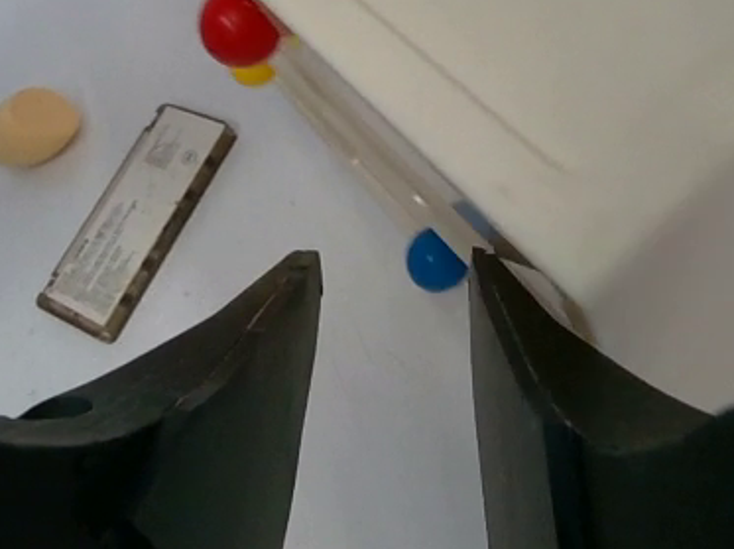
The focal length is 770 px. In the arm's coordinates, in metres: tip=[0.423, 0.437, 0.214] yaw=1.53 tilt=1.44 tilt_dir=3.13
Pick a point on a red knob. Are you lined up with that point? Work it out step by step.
Red knob: pixel (239, 32)
Going straight down, the gripper lands at: (535, 464)
Gap right in the image ≈ -0.030 m
Gap up in the image ≈ 0.052 m
Image right, in the arm's axes = (cos(yaw), sin(yaw)) = (cos(1.53), sin(1.53)) = (0.041, 0.999)
Image up, in the arm's axes = (-sin(yaw), cos(yaw)) = (-0.999, 0.041)
Move = gap right × image right + gap up × image up = -0.030 × (0.041, 0.999) + 0.052 × (-0.999, 0.041) = (-0.053, -0.028) m
Target = tip + move = (0.423, 0.437) + (-0.053, -0.028) = (0.370, 0.409) m
Distance to move = √((-0.053)² + (-0.028)²) = 0.060 m
Lined up (within 0.02 m)? 0.060 ≥ 0.02, so no
